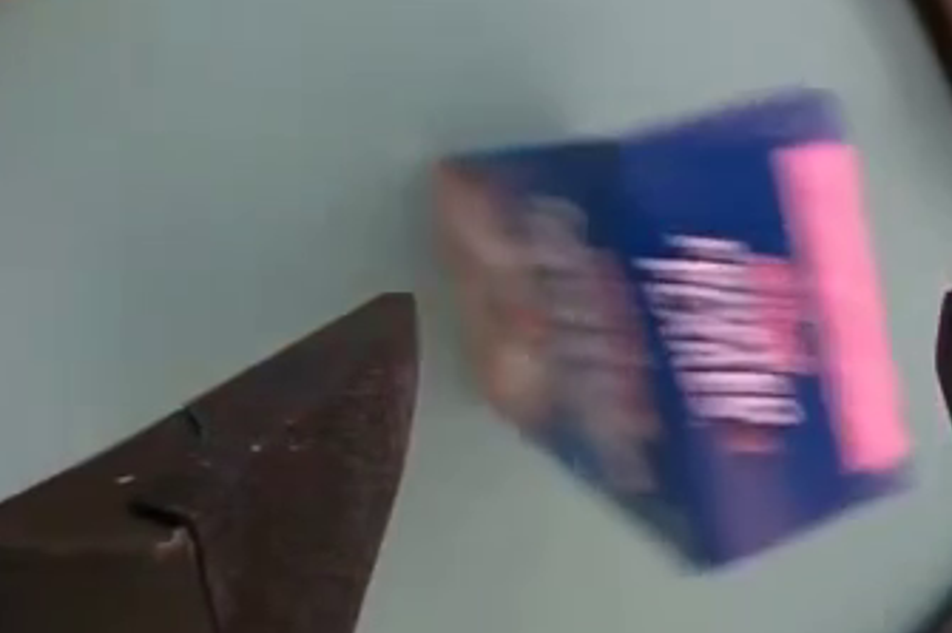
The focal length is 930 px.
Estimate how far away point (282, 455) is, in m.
0.071
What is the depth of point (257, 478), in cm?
6.8
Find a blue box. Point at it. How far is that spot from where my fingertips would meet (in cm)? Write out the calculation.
Where the fingertips would meet: pixel (703, 351), depth ≈ 10.9 cm
Blue box: pixel (691, 322), depth ≈ 14.0 cm
Forward = object depth − fingertip depth = 14.0 − 10.9 = 3.1 cm
Right of the fingertips ≈ 0.1 cm
Down from the fingertips ≈ 0.1 cm
Straight-line distance = √(forward² + right² + down²) = √(3.1² + 0.1² + 0.1²) = 3.1 cm
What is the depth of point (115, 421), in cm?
21.8
